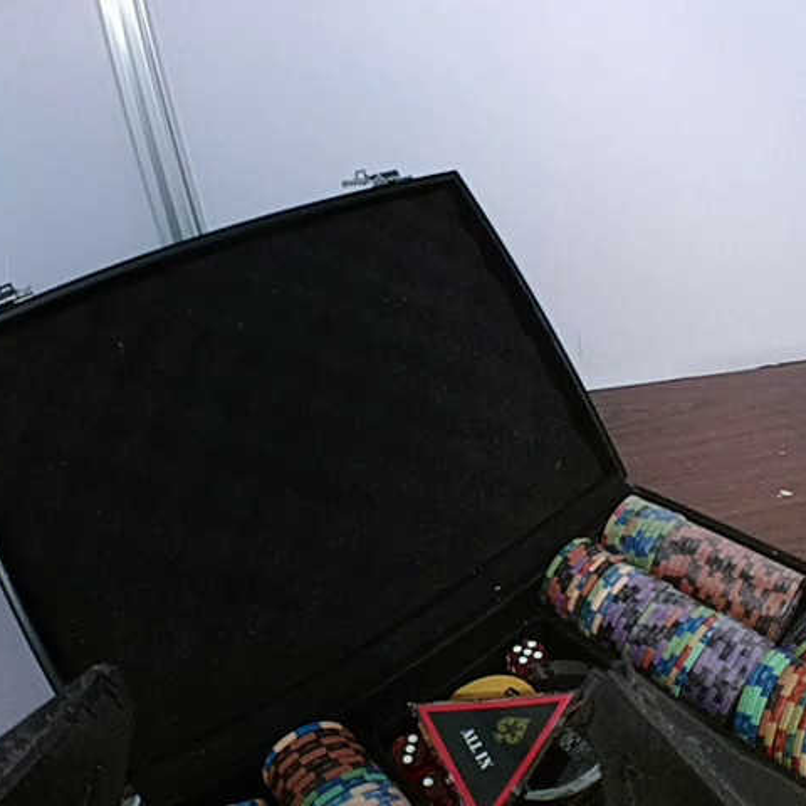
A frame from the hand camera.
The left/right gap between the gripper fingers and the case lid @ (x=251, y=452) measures 4.8 cm left.
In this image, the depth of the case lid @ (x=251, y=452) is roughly 24.0 cm.
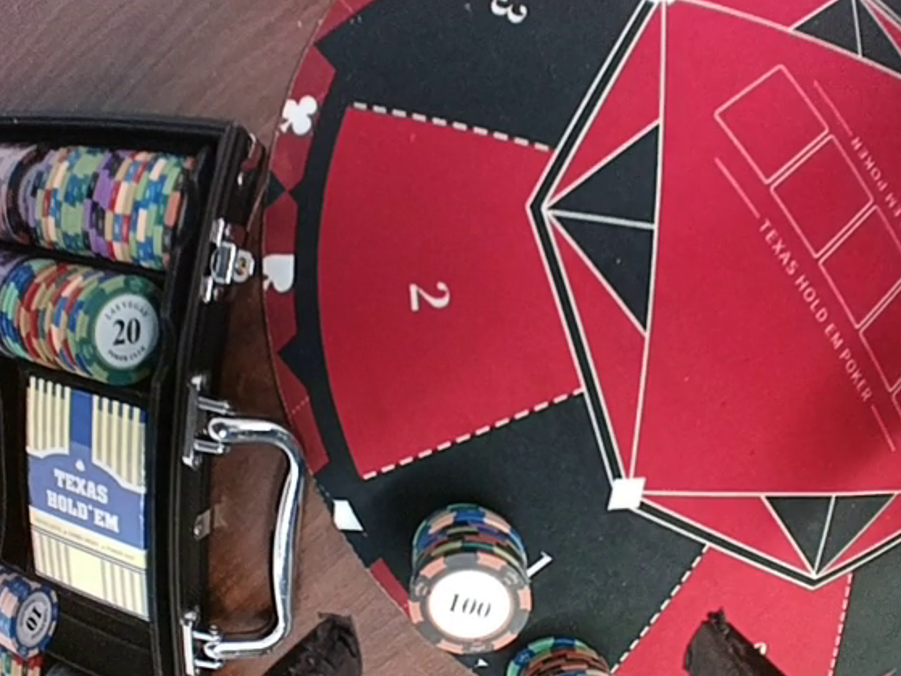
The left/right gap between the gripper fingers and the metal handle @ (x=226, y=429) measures 10.2 cm left.
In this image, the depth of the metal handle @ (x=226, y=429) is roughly 16.5 cm.
